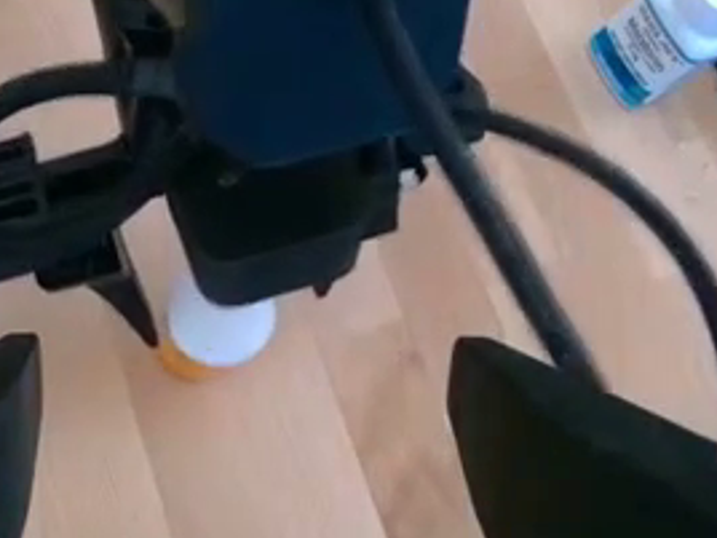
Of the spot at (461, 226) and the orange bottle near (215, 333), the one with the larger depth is the spot at (461, 226).
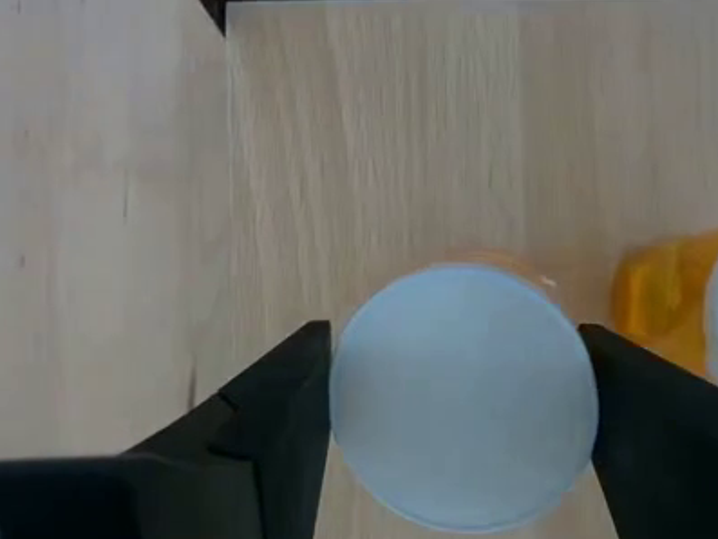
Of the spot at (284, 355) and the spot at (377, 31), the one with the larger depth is the spot at (377, 31).
